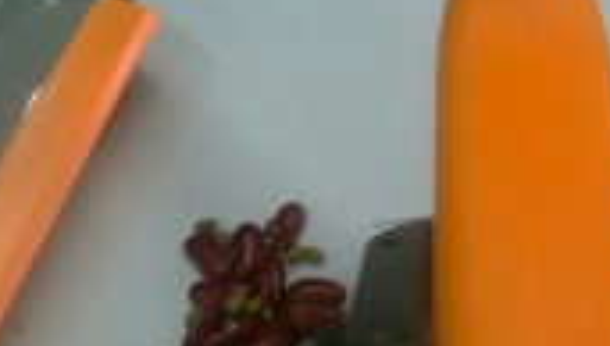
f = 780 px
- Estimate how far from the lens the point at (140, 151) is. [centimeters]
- around 23.0cm
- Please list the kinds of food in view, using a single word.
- Beans
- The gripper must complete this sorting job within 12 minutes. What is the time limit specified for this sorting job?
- The specified time limit is 12 minutes.
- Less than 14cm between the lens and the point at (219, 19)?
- no
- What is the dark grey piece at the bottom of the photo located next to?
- It is next to the large orange part on the right.
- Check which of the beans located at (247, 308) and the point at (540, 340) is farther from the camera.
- the beans located at (247, 308)
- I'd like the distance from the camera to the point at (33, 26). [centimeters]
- around 26.2cm
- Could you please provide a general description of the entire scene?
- A small pile of dark red beans mixed with small green ones rests on a pale surface. Orange parts appear at the left and right of the view, and a dark grey piece is visible at the lower right. Part of a greyish, curved object can be seen in the upper left corner.
